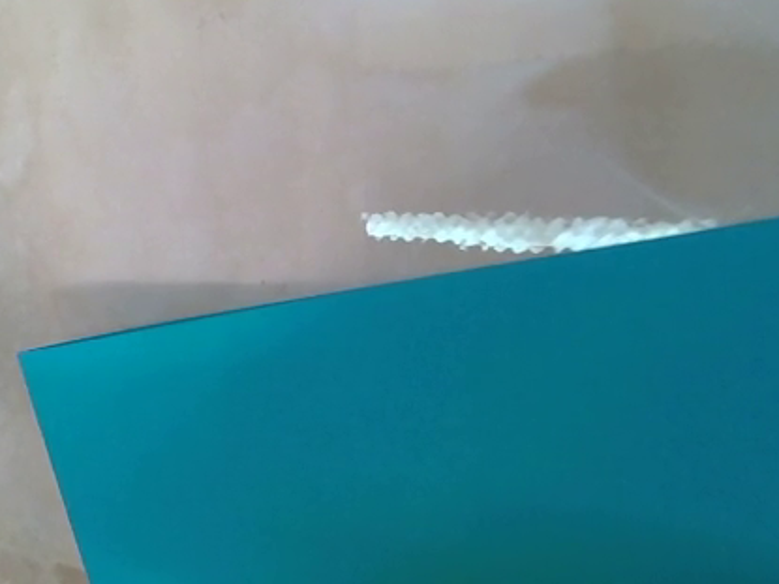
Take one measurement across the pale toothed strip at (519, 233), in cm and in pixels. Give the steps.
Real size ≈ 3.0 cm
Edges: (364, 229), (661, 238)
Size in pixels = √((661 − 364)² + (238 − 229)²) = 297 px
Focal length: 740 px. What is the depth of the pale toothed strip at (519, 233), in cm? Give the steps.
Depth = focal length × real size ÷ size in pixels = 740 × 3.0 ÷ 297 = 7.5 cm
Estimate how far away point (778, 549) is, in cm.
6.4
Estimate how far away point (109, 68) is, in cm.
9.4
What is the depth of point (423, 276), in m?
0.08
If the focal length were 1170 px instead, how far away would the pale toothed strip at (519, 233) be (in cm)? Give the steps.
Depth = focal length × real size ÷ size in pixels = 1170 × 3.0 ÷ 297 = 11.8 cm
